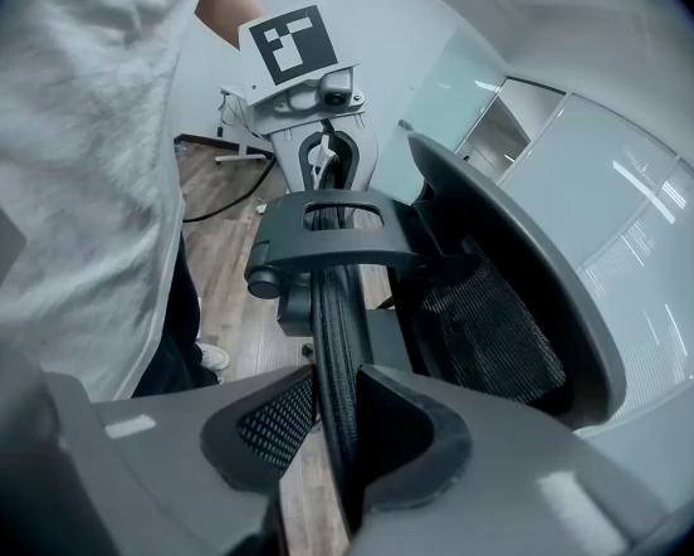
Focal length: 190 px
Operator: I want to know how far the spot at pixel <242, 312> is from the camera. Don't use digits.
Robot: Ninety-eight centimetres.
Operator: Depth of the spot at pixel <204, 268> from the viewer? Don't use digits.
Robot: One hundred centimetres.
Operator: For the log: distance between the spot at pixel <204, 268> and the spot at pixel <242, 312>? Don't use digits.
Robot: Thirty-eight centimetres.
